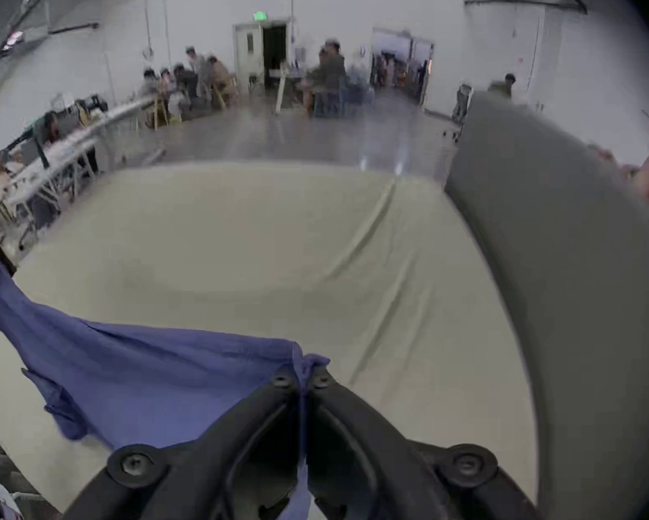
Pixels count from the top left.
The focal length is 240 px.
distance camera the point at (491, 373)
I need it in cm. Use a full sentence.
The point at (491, 373) is at a depth of 45.0 centimetres.
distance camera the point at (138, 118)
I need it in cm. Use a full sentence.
The point at (138, 118) is at a depth of 318.6 centimetres.
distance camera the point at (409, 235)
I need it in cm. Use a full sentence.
The point at (409, 235) is at a depth of 75.5 centimetres.
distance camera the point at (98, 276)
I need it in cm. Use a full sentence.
The point at (98, 276) is at a depth of 50.8 centimetres.
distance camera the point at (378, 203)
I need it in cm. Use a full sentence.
The point at (378, 203) is at a depth of 86.9 centimetres.
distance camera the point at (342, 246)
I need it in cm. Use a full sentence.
The point at (342, 246) is at a depth of 68.9 centimetres.
